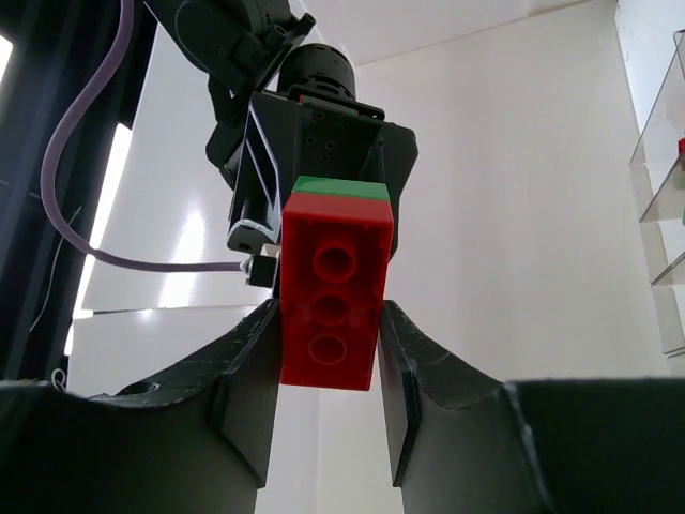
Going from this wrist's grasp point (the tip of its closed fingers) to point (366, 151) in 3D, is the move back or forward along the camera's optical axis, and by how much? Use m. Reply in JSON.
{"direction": "forward", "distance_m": 0.066}

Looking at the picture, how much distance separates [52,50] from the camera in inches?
72.59

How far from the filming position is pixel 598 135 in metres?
0.69

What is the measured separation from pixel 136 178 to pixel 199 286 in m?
0.39

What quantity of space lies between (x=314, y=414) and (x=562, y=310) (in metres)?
0.44

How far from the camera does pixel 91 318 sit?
99.3 centimetres

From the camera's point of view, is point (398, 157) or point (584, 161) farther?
point (584, 161)

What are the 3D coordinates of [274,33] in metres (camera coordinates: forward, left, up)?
(0.261, 0.045, 0.144)

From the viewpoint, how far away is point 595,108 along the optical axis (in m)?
0.71

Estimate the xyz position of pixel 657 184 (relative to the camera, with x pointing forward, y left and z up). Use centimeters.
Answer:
(51.1, -38.5, 9.6)

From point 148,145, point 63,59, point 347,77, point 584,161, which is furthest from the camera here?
point 63,59

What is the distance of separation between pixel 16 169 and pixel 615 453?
2.29m

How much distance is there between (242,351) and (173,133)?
1119mm

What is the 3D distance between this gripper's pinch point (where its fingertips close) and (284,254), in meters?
0.03

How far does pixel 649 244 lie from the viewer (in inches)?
20.19

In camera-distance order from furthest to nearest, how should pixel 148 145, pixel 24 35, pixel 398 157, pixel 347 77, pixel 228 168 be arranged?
pixel 24 35 > pixel 148 145 > pixel 228 168 > pixel 347 77 > pixel 398 157

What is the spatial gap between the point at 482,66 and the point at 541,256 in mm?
403

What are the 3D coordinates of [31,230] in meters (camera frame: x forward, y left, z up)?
(1.809, 1.371, 0.140)

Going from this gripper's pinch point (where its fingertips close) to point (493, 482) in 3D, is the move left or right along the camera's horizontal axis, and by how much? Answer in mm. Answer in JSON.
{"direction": "right", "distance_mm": 21}

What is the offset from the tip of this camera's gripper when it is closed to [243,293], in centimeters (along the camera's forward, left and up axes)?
(71.0, 20.4, -4.7)

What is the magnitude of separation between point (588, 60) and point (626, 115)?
0.13 m

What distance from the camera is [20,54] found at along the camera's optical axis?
5.786 feet

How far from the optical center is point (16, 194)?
175.4 cm

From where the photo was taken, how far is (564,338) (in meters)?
0.62

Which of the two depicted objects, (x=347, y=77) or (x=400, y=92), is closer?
(x=347, y=77)

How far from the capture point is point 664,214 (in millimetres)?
475

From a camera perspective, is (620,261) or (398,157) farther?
(620,261)
